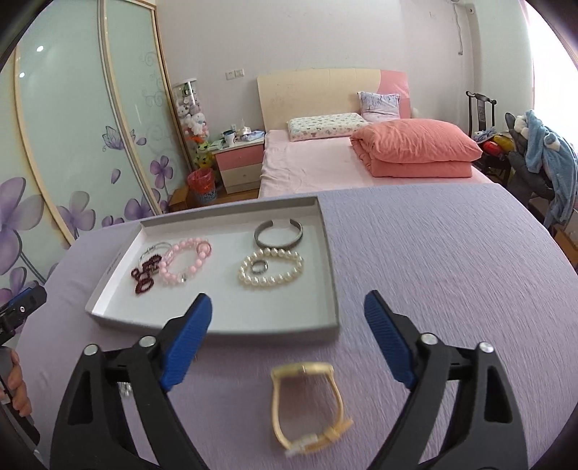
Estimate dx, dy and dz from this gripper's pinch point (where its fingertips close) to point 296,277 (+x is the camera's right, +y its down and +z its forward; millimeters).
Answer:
(8, 12, 122)

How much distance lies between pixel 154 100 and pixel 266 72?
1.066 metres

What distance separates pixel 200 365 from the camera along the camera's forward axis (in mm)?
178

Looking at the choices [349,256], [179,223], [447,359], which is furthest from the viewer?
[179,223]

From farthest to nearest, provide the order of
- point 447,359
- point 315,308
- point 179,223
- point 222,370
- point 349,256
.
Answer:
point 179,223 → point 349,256 → point 315,308 → point 222,370 → point 447,359

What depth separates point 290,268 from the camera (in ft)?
0.859

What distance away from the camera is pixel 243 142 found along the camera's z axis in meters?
1.808

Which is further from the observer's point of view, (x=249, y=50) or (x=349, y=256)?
(x=249, y=50)

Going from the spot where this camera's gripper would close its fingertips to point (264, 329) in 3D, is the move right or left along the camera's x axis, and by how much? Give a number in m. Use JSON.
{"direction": "left", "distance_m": 0.025}

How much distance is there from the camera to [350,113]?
1.802 m

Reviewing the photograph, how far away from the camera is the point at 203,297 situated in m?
0.098

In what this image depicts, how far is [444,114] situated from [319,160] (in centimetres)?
195.4

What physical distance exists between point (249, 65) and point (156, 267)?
2105 millimetres

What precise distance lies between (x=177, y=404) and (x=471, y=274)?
357 mm

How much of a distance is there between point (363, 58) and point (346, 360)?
237.5 cm

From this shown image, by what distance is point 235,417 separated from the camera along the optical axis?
13.7 centimetres

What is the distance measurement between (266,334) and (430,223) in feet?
0.926

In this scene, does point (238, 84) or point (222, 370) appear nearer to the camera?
point (222, 370)

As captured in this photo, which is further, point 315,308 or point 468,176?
point 468,176

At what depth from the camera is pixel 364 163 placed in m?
1.180

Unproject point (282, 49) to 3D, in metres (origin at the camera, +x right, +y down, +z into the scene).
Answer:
(-0.059, -1.704, 1.527)

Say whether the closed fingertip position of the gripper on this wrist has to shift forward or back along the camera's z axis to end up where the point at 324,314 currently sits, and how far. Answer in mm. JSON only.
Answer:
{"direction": "forward", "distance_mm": 79}

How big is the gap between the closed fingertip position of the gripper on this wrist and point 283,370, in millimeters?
63

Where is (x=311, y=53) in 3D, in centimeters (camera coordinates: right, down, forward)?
(21.3, -167.8, 155.9)

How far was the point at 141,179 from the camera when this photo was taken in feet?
4.485

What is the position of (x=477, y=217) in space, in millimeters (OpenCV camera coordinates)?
(327, -29, 281)

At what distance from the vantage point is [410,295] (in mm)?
208
